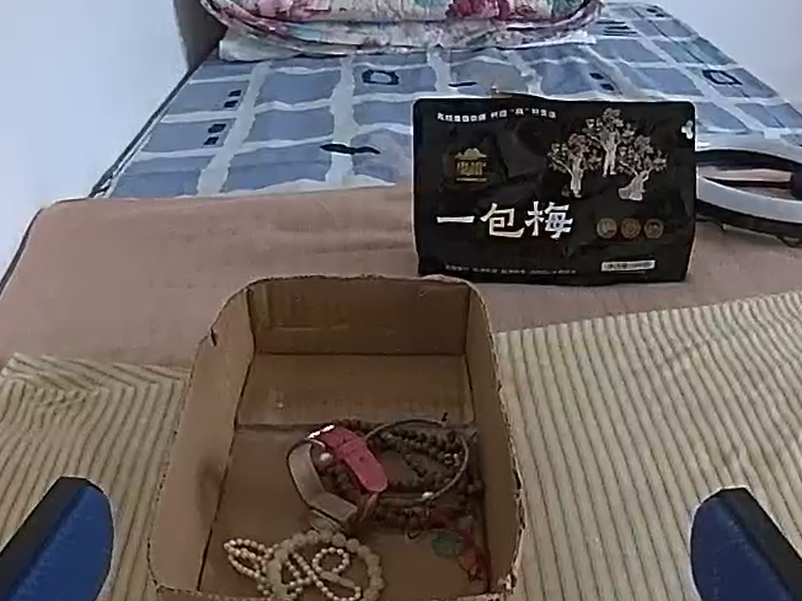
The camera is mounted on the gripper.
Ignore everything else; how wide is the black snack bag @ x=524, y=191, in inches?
5.9
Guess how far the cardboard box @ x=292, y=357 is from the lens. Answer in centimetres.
53.8
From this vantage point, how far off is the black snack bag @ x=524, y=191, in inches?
23.9
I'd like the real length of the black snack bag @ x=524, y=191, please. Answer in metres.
0.232
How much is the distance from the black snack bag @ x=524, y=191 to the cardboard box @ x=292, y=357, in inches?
9.1
